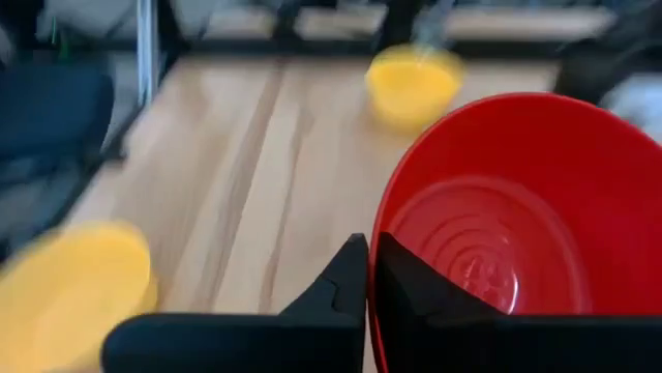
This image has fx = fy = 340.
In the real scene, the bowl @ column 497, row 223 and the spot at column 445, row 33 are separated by 51.5 centimetres, point to point.
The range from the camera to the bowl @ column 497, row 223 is 14.4 centimetres.
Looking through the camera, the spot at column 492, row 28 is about 59.3 centimetres away.
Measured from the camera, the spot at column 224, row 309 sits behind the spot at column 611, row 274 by 14.9 centimetres.
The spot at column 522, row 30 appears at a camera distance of 58.6 centimetres.
